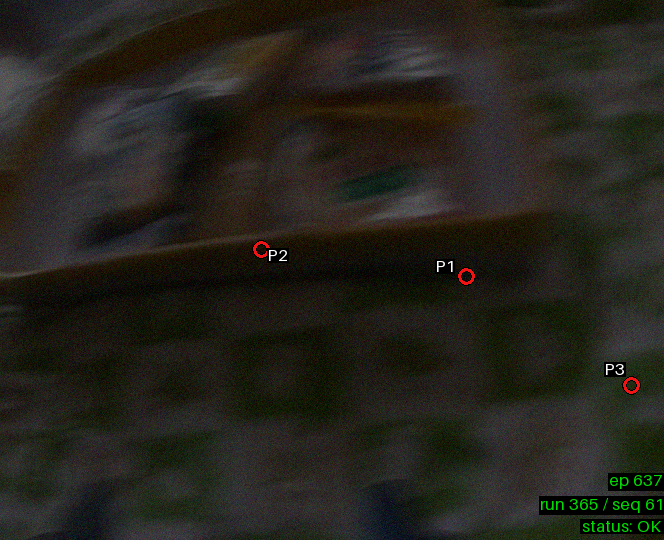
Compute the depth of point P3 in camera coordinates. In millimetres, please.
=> 114
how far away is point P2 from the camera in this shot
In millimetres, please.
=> 161
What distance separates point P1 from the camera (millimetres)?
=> 168
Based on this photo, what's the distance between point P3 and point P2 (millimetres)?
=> 125
